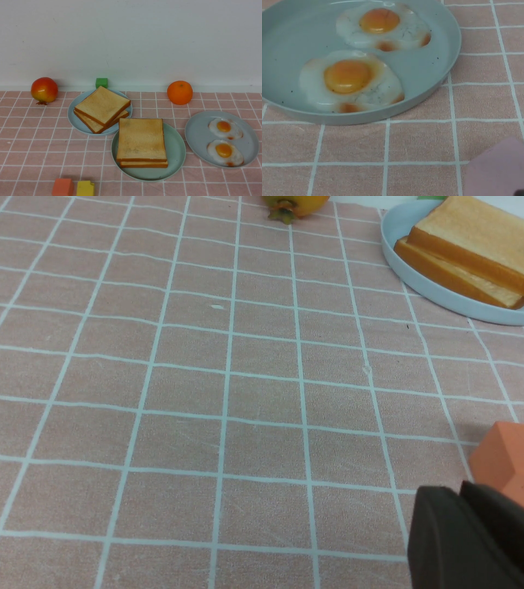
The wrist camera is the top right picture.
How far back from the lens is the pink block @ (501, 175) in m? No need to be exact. 0.24
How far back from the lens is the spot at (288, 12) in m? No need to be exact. 0.42
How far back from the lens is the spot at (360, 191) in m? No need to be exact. 0.28
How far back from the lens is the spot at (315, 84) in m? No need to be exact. 0.34
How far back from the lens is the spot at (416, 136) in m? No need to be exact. 0.31
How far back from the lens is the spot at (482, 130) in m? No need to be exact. 0.31
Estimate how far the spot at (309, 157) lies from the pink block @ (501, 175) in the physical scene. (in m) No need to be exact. 0.13
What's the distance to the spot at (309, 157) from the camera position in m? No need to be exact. 0.30
